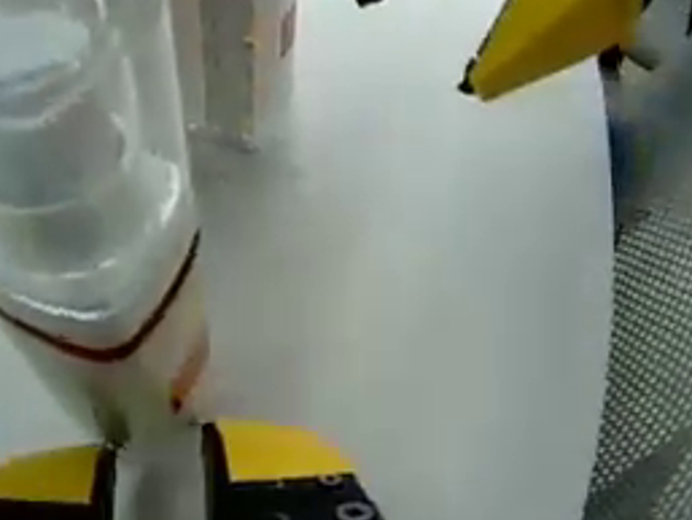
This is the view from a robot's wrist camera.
[request] At which pixel can you see a white table, and how far away, in mm? If something is missing from the image, reply "None".
[reply] (x=442, y=305), 177 millimeters
[request] Point (x=235, y=402): less than 300 millimeters from camera?
[reply] Yep.
